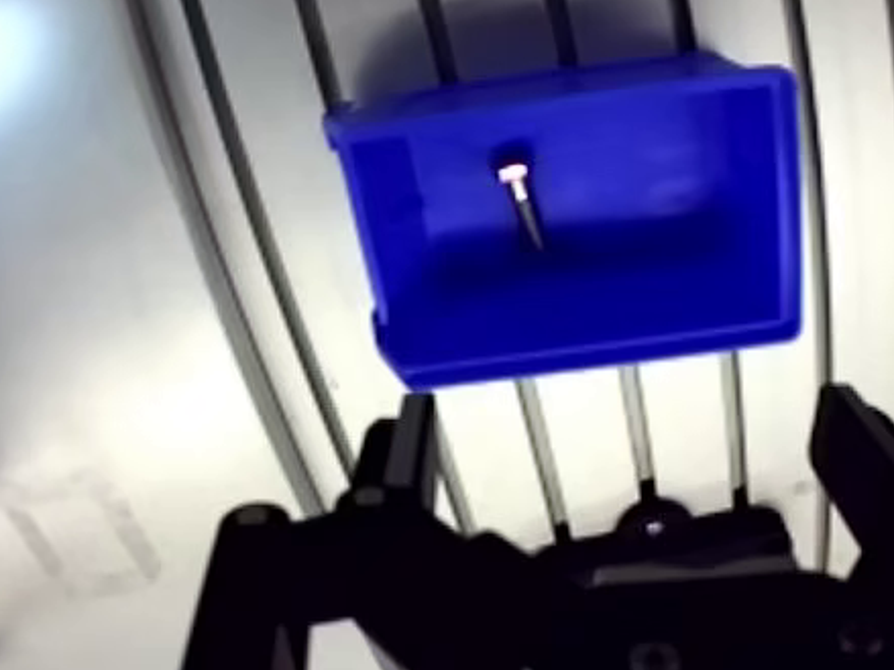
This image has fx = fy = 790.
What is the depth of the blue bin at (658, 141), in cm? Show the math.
Real span: about 16.7 cm
Edges: (363, 245), (798, 192)
Span in pixels = sqrt((798 - 363)^2 + (245 - 192)^2) = 438 px
Depth = focal length * real span / span in pixels = 790 * 16.7 / 438 = 30.1 cm
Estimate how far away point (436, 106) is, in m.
0.261
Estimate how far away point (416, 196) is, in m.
0.332
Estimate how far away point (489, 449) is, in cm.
39.4
